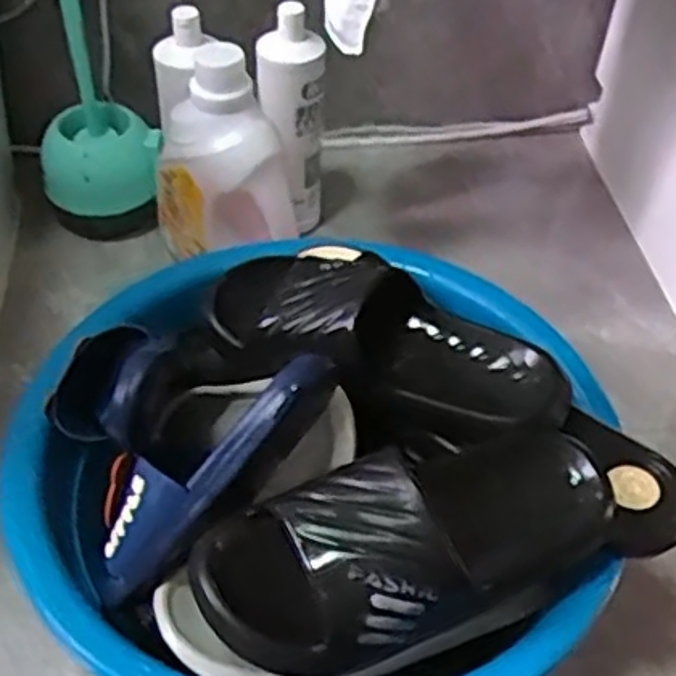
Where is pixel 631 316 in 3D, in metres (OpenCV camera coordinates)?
(0.324, -0.024, 1.012)

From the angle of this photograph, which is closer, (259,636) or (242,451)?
(259,636)

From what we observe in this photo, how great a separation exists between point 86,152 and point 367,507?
65.5 centimetres

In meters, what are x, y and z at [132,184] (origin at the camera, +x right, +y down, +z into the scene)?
(-0.245, -0.183, 1.081)

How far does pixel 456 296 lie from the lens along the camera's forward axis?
803 millimetres

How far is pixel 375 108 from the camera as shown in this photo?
4.028 feet

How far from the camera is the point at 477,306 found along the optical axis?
80.0cm

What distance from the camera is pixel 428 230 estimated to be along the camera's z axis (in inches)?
46.93

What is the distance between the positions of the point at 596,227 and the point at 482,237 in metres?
0.17

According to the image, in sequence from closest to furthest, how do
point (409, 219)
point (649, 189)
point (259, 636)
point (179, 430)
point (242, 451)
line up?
point (259, 636) < point (242, 451) < point (179, 430) < point (649, 189) < point (409, 219)

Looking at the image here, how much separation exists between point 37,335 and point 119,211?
19.1cm

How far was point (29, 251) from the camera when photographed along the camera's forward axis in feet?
3.54

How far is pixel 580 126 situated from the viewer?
4.188ft

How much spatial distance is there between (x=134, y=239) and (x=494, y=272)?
469mm

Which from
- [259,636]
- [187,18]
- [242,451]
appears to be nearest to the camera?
[259,636]

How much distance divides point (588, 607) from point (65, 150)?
747 mm

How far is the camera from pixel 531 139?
1.26m

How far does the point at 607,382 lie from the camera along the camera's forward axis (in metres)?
0.98

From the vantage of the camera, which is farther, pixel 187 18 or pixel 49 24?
pixel 49 24

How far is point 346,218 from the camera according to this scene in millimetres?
1180

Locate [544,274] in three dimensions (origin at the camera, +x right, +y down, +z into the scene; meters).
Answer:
(0.275, -0.084, 1.221)

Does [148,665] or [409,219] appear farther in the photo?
[409,219]

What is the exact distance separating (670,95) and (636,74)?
67mm
